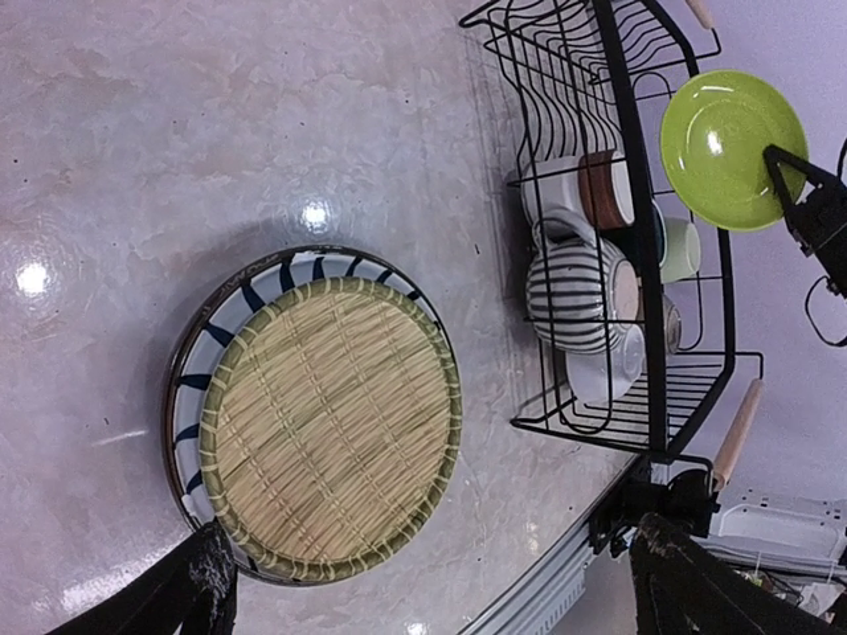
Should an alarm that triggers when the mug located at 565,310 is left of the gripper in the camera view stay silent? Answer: yes
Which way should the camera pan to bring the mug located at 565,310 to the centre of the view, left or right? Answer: right
